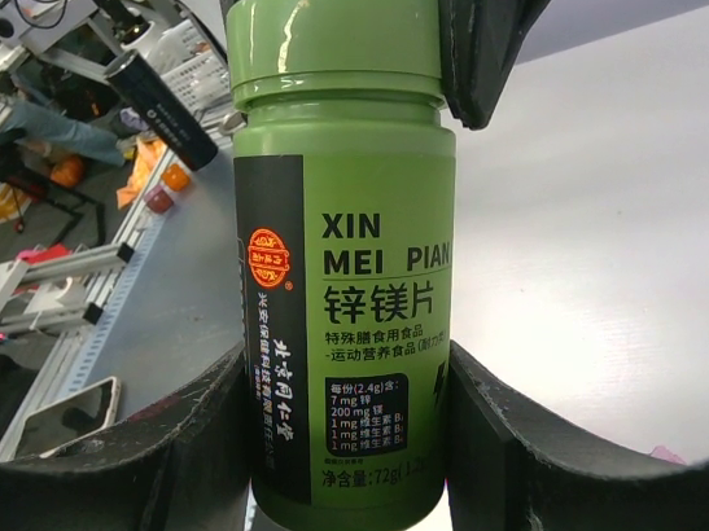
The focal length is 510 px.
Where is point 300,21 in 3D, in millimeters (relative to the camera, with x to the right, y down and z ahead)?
(-9, -43, 90)

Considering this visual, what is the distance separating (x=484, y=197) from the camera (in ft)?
1.89

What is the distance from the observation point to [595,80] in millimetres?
604

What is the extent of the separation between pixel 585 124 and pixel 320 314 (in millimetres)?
568

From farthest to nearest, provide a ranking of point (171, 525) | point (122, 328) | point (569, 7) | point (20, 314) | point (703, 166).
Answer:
point (20, 314) > point (122, 328) > point (569, 7) > point (703, 166) > point (171, 525)

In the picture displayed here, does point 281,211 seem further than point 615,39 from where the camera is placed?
No

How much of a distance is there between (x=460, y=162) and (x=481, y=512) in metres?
0.58

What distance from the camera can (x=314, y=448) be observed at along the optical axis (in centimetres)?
10.4

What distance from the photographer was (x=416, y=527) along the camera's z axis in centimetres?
39.5

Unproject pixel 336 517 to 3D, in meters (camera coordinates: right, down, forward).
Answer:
(-0.004, 0.054, 0.106)

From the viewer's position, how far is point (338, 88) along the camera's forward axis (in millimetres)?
91

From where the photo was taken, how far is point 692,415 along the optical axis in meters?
0.35

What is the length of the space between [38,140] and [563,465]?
11.302ft

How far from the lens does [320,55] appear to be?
0.09 m

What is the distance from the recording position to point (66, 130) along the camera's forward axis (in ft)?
9.56

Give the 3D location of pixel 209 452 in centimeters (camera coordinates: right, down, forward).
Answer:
(-2.6, 3.4, 9.1)

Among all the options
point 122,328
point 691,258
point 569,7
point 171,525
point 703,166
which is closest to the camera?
point 171,525

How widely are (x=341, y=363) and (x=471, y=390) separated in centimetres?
2.8

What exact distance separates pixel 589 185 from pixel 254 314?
495mm

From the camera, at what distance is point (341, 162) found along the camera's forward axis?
0.09 metres

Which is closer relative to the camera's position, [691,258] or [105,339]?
[691,258]

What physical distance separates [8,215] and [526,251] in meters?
4.23

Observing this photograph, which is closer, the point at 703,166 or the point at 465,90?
the point at 465,90
